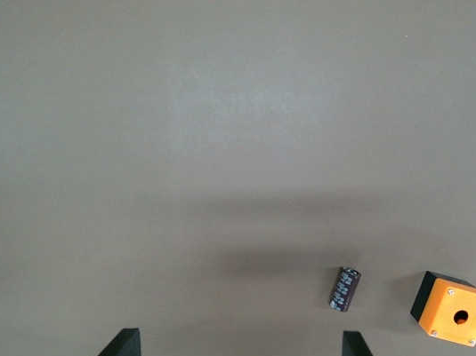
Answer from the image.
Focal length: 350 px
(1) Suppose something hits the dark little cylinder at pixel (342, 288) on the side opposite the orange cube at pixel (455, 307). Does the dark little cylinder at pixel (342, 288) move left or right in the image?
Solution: Right
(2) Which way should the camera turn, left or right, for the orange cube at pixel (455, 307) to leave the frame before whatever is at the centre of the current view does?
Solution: Left
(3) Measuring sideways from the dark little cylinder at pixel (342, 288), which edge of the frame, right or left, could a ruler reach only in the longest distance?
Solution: Left
